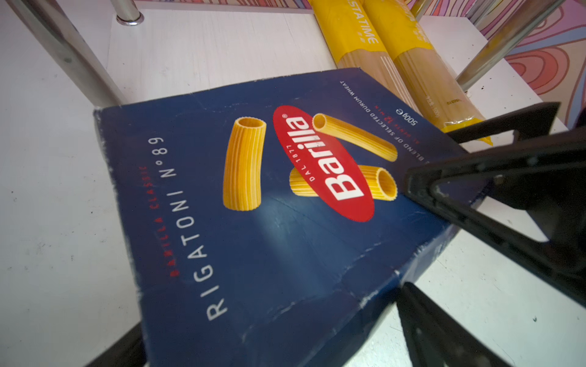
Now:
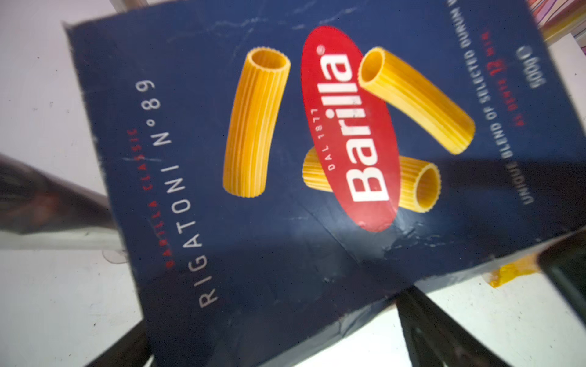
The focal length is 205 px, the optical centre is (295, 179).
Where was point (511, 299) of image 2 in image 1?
hidden
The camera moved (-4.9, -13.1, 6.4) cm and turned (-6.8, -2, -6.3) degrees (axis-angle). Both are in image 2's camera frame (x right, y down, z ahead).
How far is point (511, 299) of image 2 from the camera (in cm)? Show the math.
Match in image 1: hidden, so can't triangulate
Estimated depth ≈ 24.5 cm
